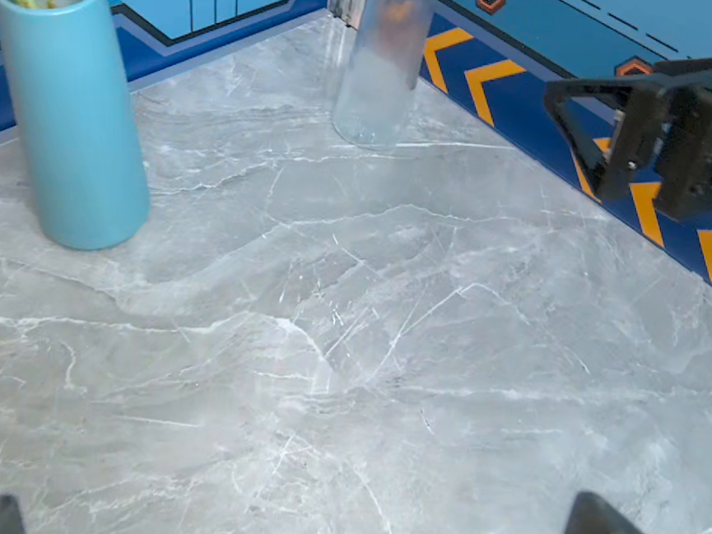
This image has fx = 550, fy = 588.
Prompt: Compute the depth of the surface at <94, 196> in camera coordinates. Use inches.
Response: 17.1 inches.

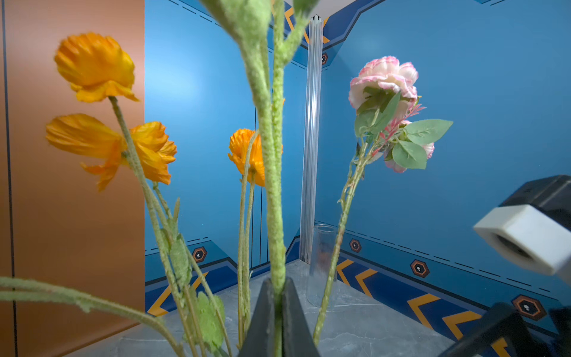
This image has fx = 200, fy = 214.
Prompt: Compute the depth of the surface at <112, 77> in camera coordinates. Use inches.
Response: 4.5 inches.

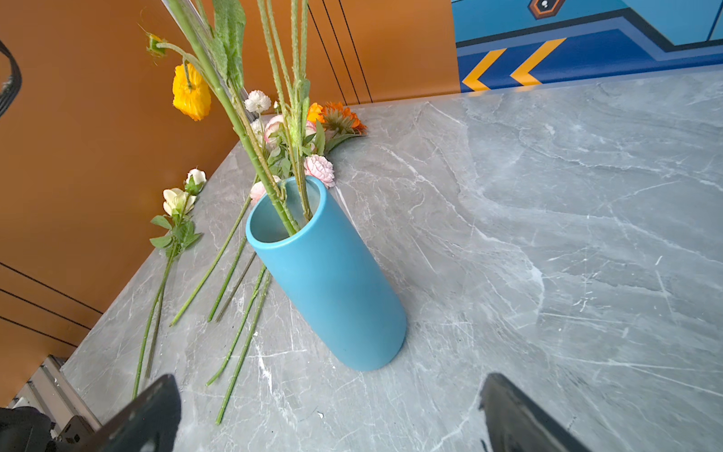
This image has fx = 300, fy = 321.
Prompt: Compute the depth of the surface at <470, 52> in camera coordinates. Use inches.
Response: 22.6 inches.

